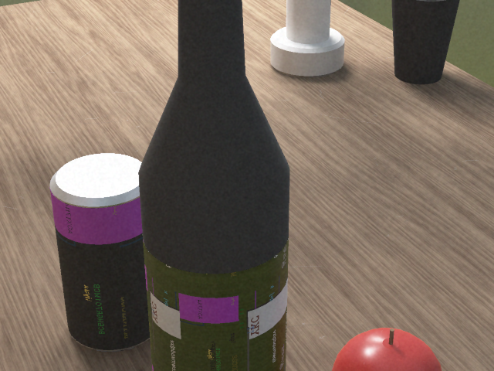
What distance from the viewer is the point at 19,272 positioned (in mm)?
701

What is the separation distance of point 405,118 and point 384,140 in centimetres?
5.5

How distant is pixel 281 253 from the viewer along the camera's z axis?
46.0 centimetres

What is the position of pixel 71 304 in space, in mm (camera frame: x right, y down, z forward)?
(-117, 79, 608)

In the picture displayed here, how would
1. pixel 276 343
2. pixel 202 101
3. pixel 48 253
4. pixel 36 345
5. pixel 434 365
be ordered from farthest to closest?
pixel 48 253, pixel 36 345, pixel 434 365, pixel 276 343, pixel 202 101

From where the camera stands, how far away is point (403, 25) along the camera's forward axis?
97.6cm

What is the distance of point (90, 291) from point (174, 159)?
0.20 m

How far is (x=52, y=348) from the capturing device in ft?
2.05

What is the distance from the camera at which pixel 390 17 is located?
12.010ft

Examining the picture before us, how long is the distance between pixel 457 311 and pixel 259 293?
0.822 ft

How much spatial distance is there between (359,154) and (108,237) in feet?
1.18

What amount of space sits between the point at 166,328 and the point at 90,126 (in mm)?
481

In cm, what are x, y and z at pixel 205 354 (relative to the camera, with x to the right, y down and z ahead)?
(-2.1, 8.6, 46.8)

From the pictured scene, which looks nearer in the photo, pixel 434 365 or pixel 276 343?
pixel 276 343

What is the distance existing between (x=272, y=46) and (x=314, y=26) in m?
0.05

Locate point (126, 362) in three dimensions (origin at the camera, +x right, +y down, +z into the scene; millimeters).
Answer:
(-81, 119, 611)

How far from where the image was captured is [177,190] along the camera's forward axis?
42.7 cm

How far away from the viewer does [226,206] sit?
0.42 meters

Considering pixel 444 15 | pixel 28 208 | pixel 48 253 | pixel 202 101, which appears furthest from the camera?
pixel 444 15

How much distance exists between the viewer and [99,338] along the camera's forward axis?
61.0 cm

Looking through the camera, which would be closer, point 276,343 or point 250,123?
point 250,123

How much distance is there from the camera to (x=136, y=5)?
1.24 metres
